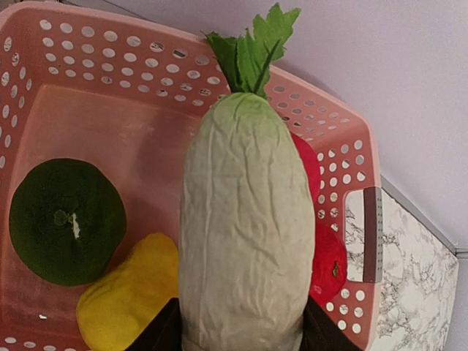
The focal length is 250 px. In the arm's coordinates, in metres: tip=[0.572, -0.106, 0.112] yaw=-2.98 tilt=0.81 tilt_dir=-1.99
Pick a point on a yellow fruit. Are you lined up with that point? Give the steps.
Yellow fruit: at (121, 303)
Going straight down, the gripper lands at: (241, 308)
Gap right in the image: about -0.046 m
Gap up in the image: about -0.004 m
Image right, in the arm's axes = (cos(yaw), sin(yaw)) = (cos(-2.98), sin(-2.98)) = (-0.987, -0.161)
Image up, in the arm's axes = (-sin(yaw), cos(yaw)) = (0.161, -0.987)
Move = gap right * image right + gap up * image up = -0.046 * (-0.987, -0.161) + (-0.004) * (0.161, -0.987) = (0.045, 0.011) m
Target = tip + move = (0.572, -0.106) + (0.045, 0.011) = (0.617, -0.095) m
Length of the move = sqrt(0.045^2 + 0.011^2) = 0.046 m
Lined up (within 0.02 m)? 0.046 >= 0.02, so no
